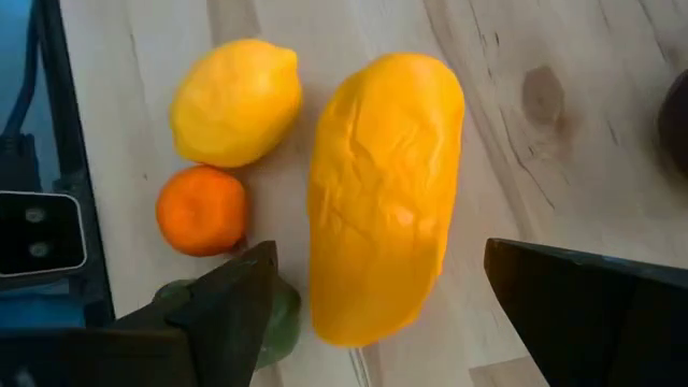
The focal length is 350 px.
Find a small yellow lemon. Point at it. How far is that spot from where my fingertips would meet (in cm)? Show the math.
Where the fingertips would meet: pixel (385, 253), depth ≈ 10.9 cm
Small yellow lemon: pixel (238, 100), depth ≈ 14.3 cm
Ahead = object depth − fingertip depth = 14.3 − 10.9 = 3.4 cm
Right of the fingertips ≈ -5.7 cm
Down from the fingertips ≈ -5.7 cm
Straight-line distance = √(ahead² + right² + down²) = √(3.4² + (-5.7)² + (-5.7)²) = 8.7 cm
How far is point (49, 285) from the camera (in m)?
0.199
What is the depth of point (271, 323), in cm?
13.5
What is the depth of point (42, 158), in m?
0.213
